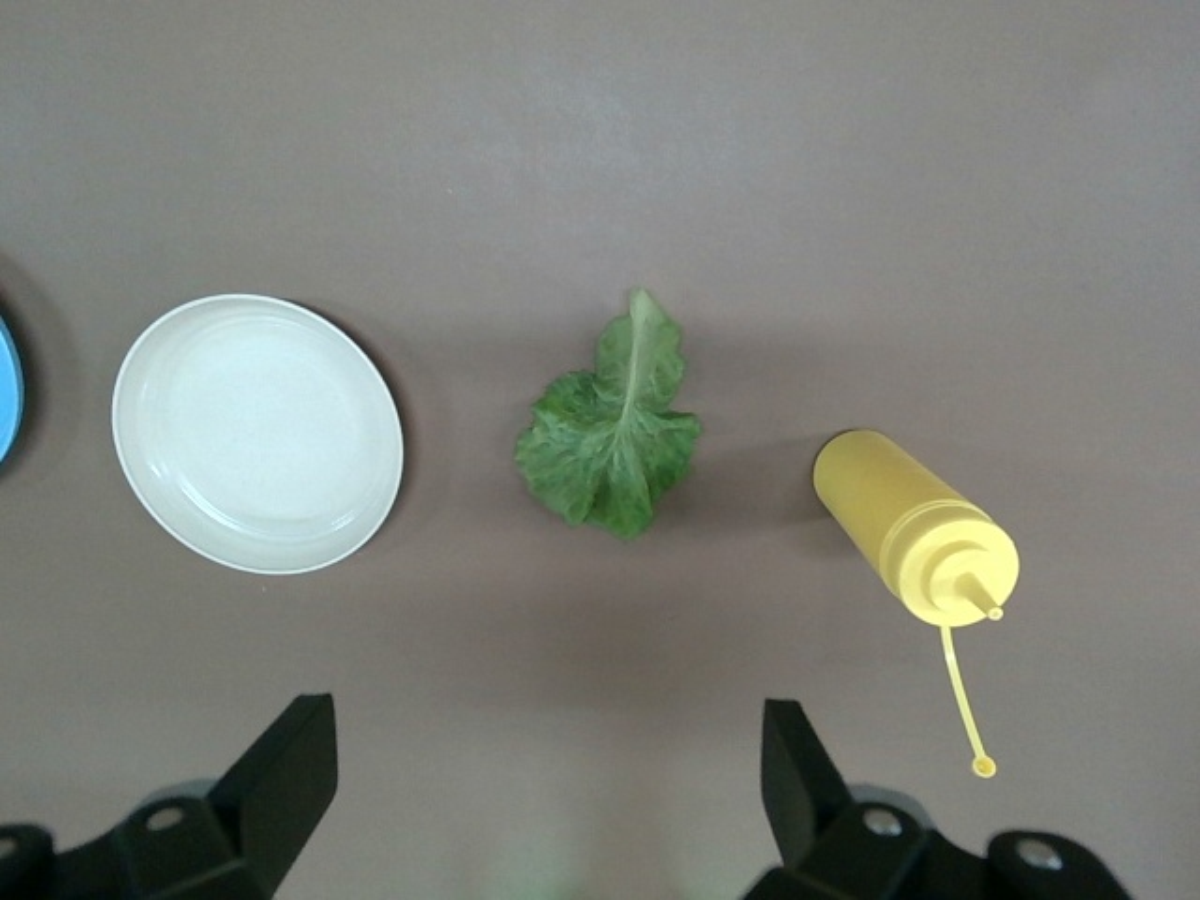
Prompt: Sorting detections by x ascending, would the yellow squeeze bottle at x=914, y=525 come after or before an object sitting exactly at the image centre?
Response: after

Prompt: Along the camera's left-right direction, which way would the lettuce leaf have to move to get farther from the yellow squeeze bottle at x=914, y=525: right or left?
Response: left

